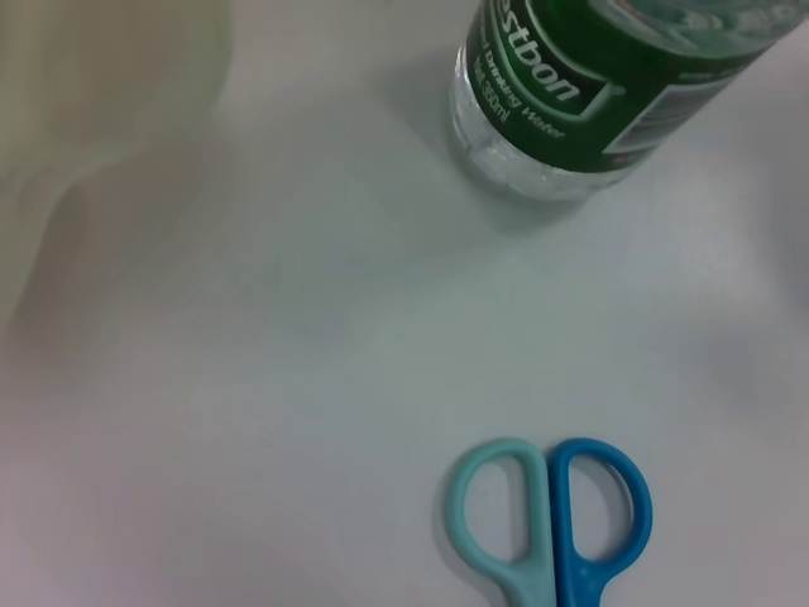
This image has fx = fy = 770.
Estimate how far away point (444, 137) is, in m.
0.227
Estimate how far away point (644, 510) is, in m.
0.204
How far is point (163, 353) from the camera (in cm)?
19.9
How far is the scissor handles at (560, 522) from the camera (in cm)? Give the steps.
True size: about 5.5 cm
Edges: (444, 522), (652, 522)
Size in pixels = 652 - 444 = 208 px
Depth = focal length * true size / size in pixels = 770 * 5.5 / 208 = 20.4 cm
